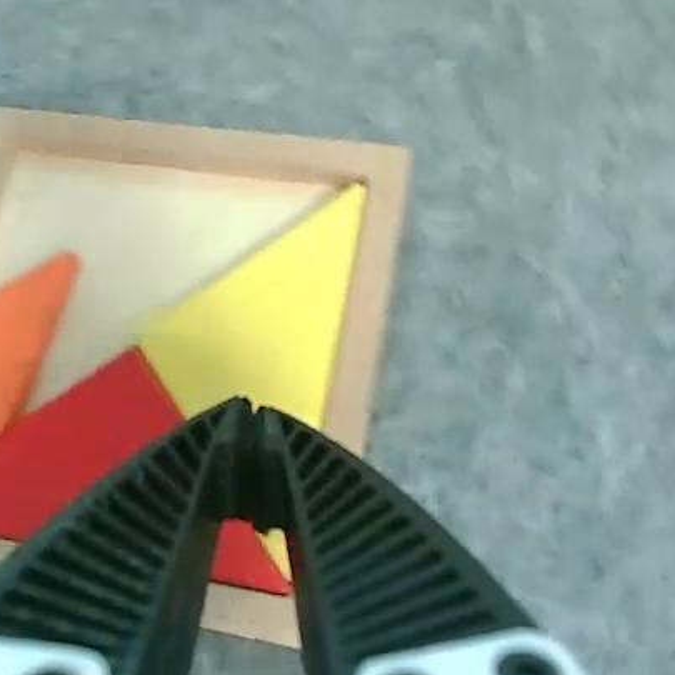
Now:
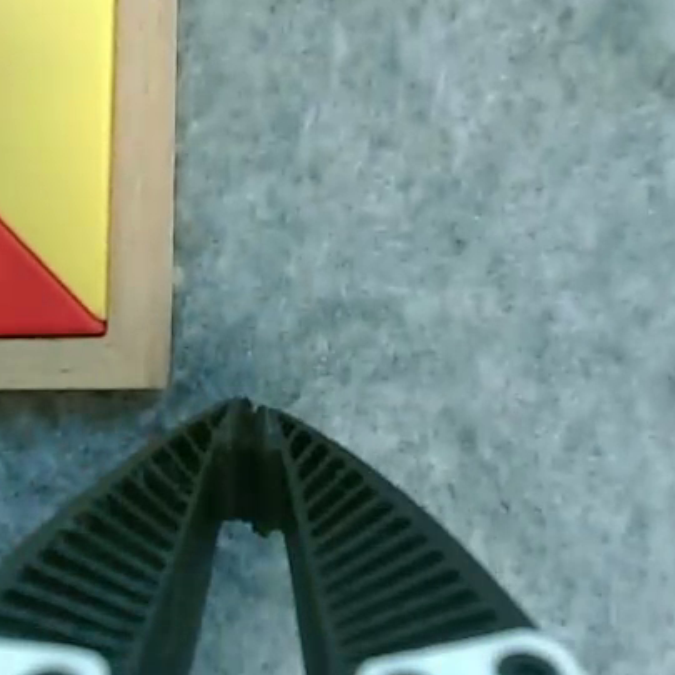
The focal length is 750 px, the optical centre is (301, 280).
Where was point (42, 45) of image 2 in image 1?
[280, 339]
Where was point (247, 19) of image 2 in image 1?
[440, 340]
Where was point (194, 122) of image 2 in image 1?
[384, 417]
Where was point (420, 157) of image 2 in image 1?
[574, 488]
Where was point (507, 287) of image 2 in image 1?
[640, 623]
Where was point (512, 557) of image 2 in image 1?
out of view
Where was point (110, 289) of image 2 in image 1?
hidden
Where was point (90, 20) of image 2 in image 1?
[321, 326]
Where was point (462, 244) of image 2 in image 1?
[604, 574]
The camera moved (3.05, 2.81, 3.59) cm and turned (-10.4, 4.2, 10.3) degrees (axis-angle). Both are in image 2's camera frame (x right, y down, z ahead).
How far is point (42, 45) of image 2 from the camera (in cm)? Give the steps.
Same point in image 1: (280, 339)
Lens distortion: small
With the camera's turn undone = (280, 339) rotated by (10.4, -4.2, -10.3) degrees = (224, 211)
Parallax in x = 224 - 42 = 182 px
Pixels from centre = 224 - 301 = -77 px
Depth = (focal length * move right - pixels from centre * move ahead) / parallax = (750 * 3.05 - (-77) * 3.59) / 182 = (2287.5 - (-276.43)) / 182 = 2563.93 / 182 = 14.1 cm
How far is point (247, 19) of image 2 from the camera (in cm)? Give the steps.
Same point in image 1: (440, 340)
Lens distortion: small
With the camera's turn undone = (440, 340) rotated by (10.4, -4.2, -10.3) degrees = (381, 183)
Parallax in y = 183 - 19 = 164 px
Pixels from centre = 183 - 280 = -97 px
Depth = (focal length * move down - pixels from centre * move ahead) / parallax = (750 * 2.81 - (-97) * 3.59) / 164 = (2107.5 - (-348.23)) / 164 = 2455.73 / 164 = 15.0 cm
